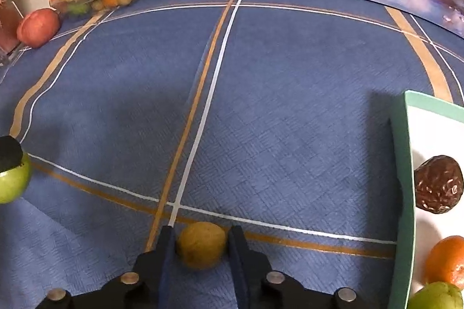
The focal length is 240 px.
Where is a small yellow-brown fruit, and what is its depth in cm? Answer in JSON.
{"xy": [202, 245], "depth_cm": 10.9}
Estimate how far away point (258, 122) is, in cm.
14.8
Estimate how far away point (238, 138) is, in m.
0.148
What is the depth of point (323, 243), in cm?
11.1
